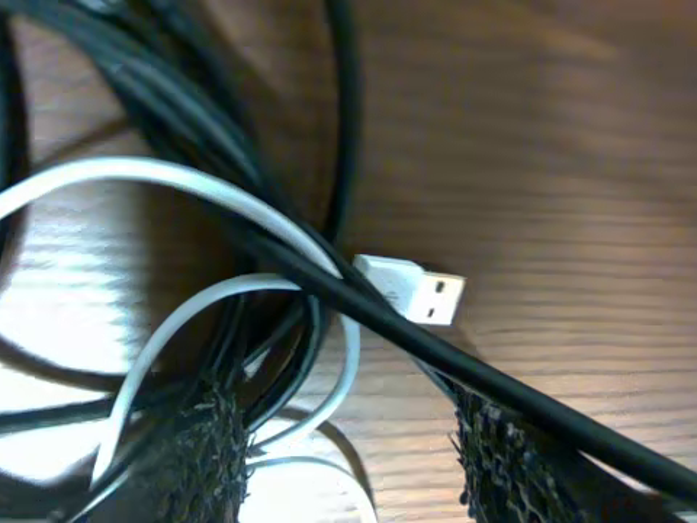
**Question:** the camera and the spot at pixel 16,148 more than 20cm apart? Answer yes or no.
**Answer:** no

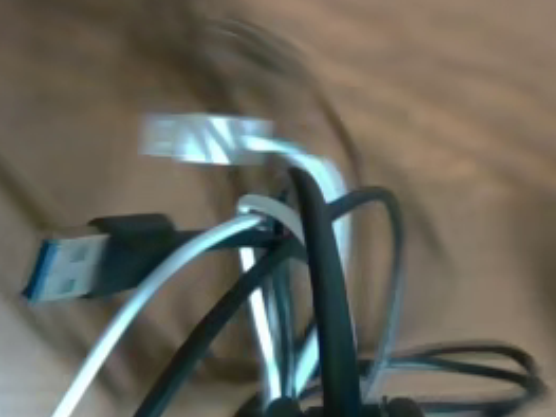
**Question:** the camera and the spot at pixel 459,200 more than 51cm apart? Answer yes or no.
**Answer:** no

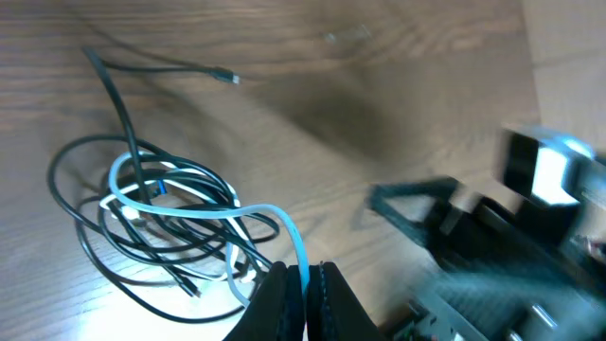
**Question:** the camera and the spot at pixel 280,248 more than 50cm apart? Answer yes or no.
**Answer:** no

